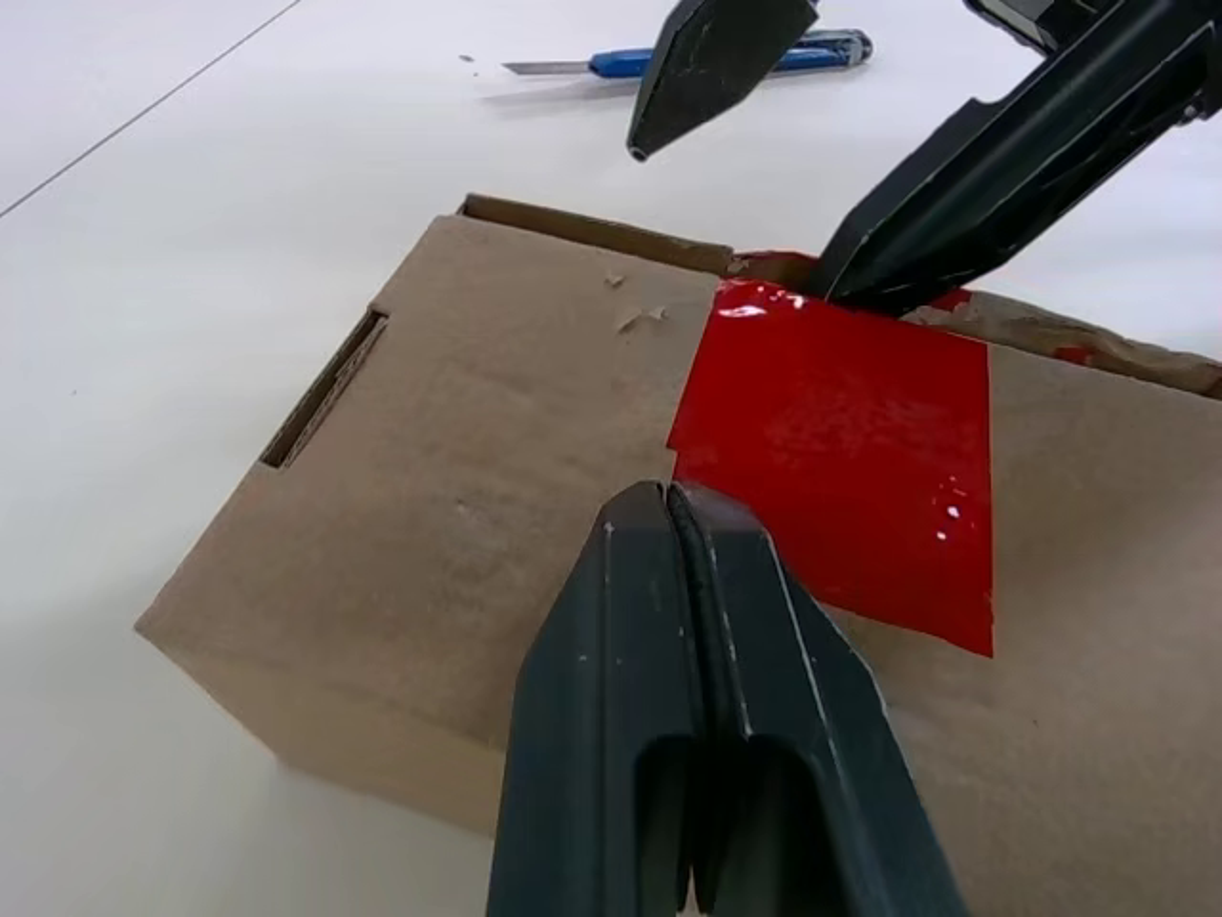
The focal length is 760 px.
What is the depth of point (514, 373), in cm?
11.9
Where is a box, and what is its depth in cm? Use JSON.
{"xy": [358, 606], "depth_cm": 9.5}
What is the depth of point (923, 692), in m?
0.094
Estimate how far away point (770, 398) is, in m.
0.117
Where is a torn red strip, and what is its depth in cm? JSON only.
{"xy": [833, 419], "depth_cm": 11.5}
